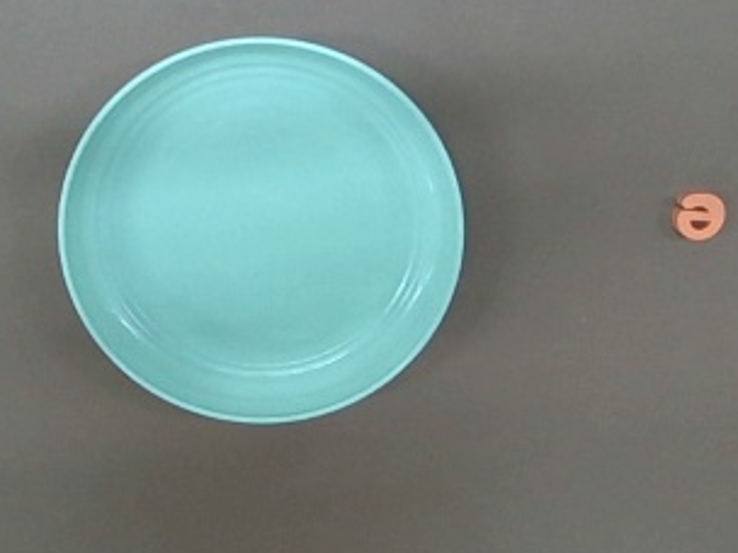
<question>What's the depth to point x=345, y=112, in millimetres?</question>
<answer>459 mm</answer>
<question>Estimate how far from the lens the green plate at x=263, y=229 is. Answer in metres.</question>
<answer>0.478 m</answer>
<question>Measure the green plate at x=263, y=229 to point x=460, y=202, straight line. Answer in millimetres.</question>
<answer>100 mm</answer>
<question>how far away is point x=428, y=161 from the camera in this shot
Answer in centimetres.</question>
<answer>45.8 cm</answer>
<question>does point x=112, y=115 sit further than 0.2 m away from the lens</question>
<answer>Yep</answer>
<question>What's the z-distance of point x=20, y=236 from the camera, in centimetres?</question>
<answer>47.0 cm</answer>
